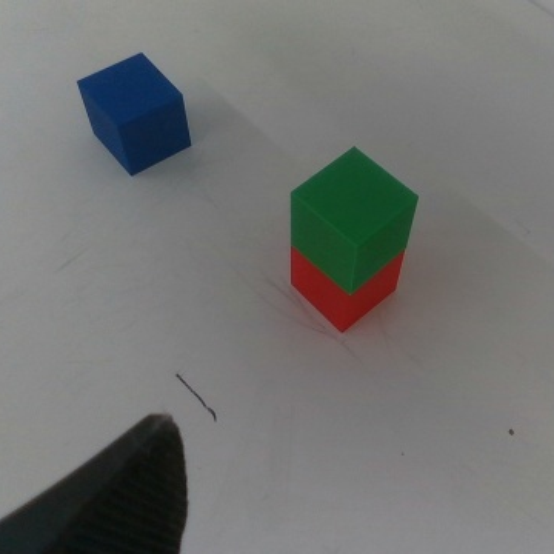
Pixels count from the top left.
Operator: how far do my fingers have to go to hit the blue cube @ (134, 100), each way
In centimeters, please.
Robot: 15.8 to the left; 1.9 up; 37.0 forward
